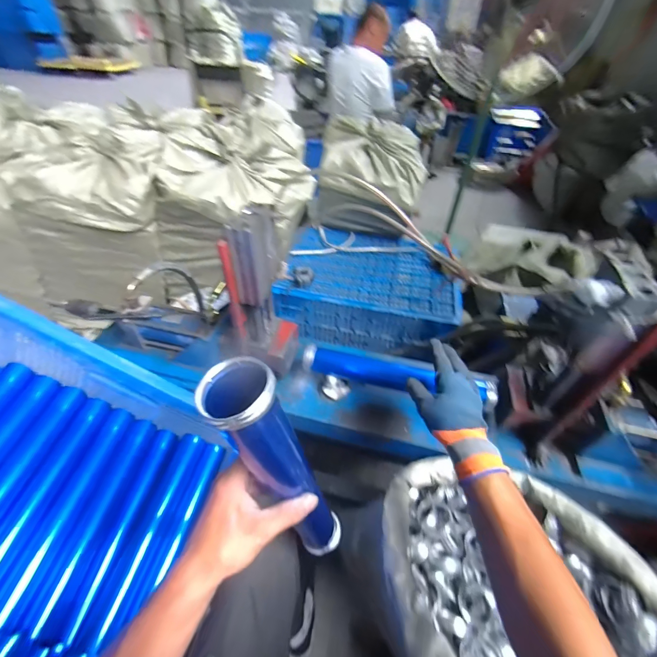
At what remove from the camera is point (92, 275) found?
1.166 meters

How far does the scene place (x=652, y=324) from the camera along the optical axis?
38.8 cm

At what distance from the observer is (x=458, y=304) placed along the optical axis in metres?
1.040

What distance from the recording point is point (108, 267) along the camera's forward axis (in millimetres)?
1145

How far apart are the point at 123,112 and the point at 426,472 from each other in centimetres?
145.5

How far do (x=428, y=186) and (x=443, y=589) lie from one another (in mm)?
1954

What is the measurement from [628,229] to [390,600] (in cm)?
177.7

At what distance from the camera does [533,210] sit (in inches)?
90.94

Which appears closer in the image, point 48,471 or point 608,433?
point 608,433

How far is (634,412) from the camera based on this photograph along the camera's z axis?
558 mm

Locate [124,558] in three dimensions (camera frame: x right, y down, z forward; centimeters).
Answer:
(-36.4, 41.0, 59.4)

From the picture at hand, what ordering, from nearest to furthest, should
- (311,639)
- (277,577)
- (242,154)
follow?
1. (277,577)
2. (311,639)
3. (242,154)

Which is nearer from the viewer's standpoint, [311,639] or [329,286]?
[311,639]

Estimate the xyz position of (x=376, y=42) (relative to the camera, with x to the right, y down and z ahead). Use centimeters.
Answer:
(25.4, -152.3, 177.4)

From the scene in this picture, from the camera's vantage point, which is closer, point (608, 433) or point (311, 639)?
point (608, 433)

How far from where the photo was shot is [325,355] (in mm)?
815

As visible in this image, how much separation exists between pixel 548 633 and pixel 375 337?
871 millimetres

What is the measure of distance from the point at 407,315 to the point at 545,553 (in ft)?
2.495

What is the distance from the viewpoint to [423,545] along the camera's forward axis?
1.714ft

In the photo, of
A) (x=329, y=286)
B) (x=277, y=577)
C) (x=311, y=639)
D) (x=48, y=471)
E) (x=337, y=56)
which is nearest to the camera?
(x=277, y=577)

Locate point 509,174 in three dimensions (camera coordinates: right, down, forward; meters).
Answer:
(1.312, -1.122, 2.416)

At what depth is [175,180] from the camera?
0.929 metres

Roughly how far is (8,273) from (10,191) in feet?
1.162
